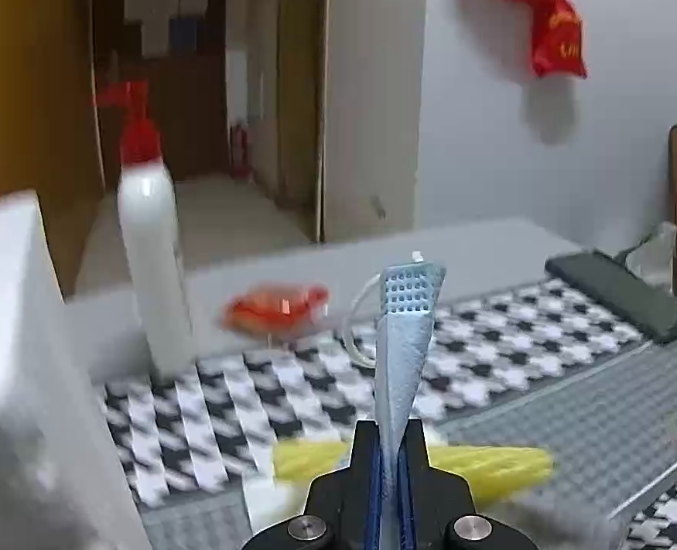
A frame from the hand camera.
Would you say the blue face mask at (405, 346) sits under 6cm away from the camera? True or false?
false
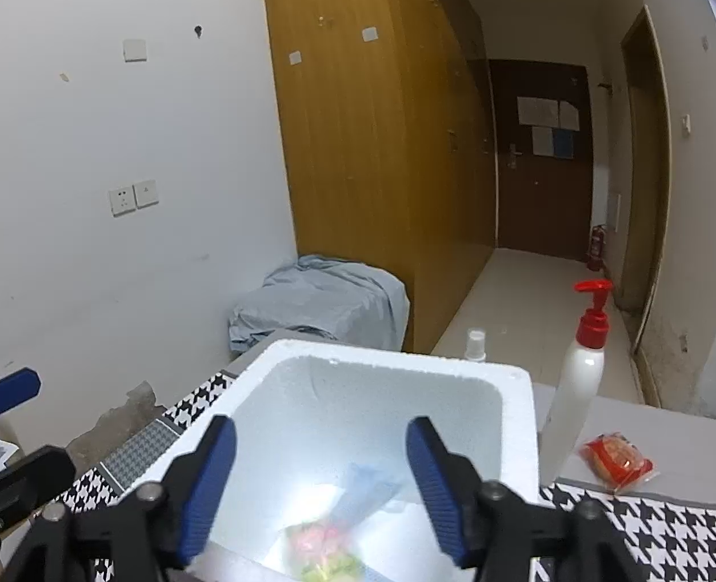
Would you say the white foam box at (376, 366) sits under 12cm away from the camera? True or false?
false
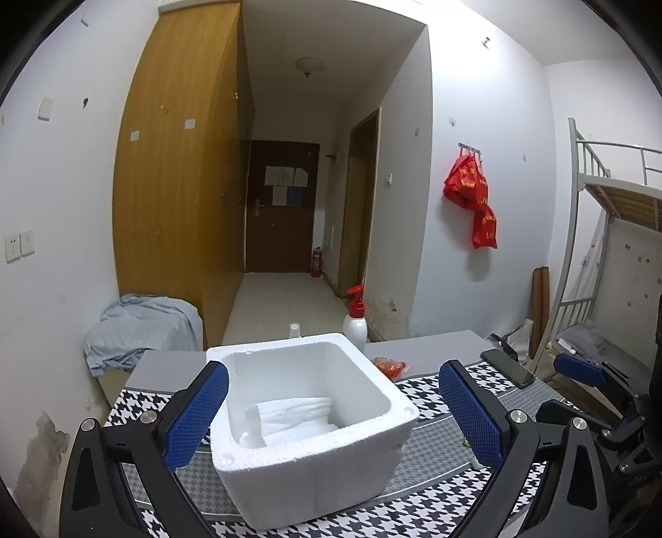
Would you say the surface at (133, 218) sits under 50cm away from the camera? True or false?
false
